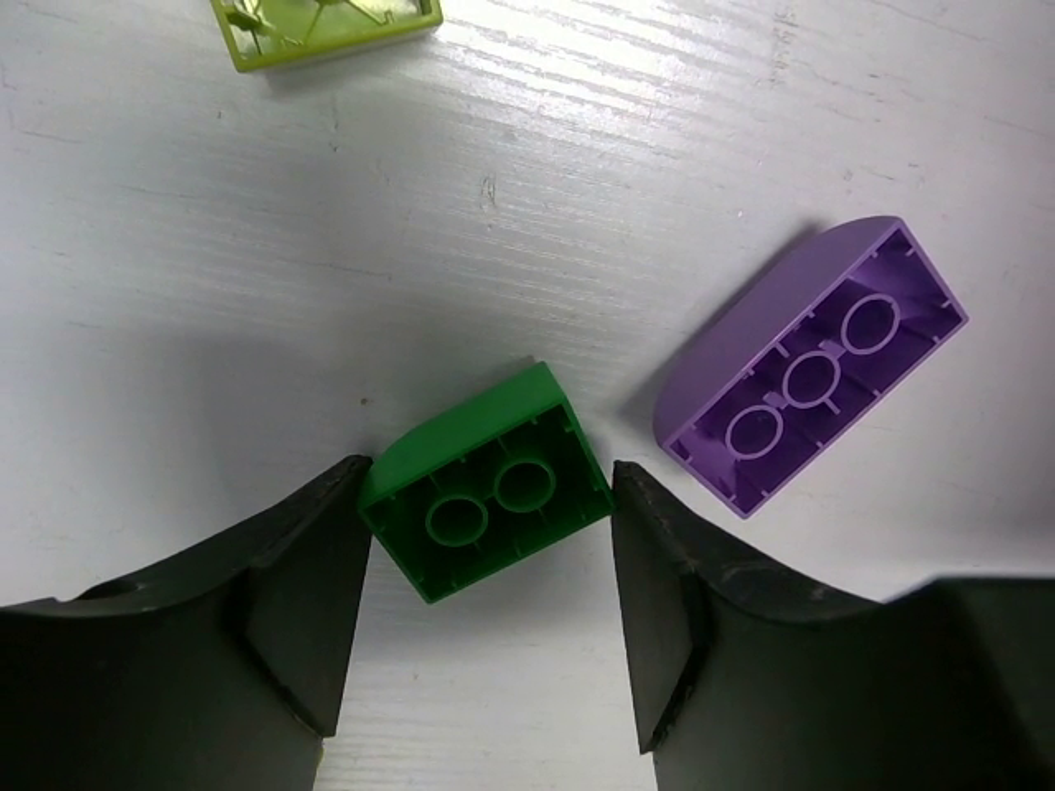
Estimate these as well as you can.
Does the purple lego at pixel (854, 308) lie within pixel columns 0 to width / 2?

No

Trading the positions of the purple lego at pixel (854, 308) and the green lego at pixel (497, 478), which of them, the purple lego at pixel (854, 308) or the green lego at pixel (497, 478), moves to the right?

The green lego

